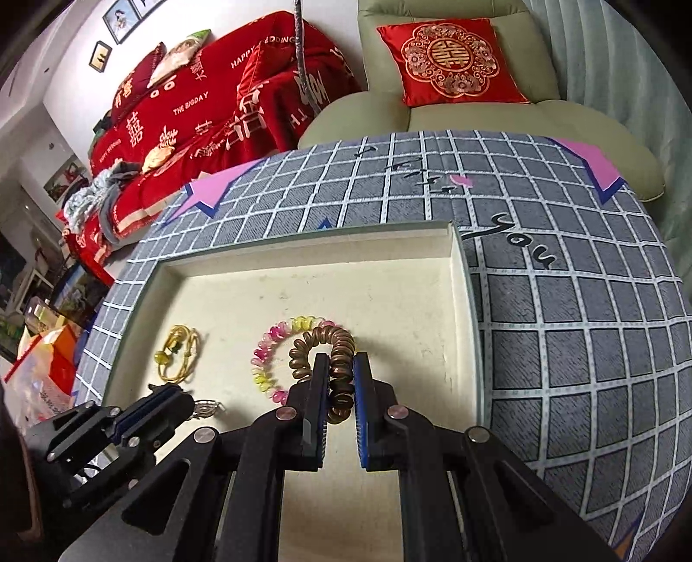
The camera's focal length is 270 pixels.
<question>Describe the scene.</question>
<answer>A black gripper reaches over a shallow, cream-coloured tray holding a few bracelets, including a brown coiled one and a pink and yellow beaded one. The tray sits on a table with a grey checked cloth. Behind it are a sofa draped in red fabric and a green armchair with a red cushion.</answer>
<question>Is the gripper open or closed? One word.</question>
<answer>Open</answer>
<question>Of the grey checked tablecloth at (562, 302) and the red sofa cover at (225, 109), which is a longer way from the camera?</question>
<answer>The red sofa cover, it's more distant.</answer>
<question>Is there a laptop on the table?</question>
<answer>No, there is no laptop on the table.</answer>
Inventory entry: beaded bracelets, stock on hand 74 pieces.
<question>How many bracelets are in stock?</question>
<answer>74 pieces</answer>
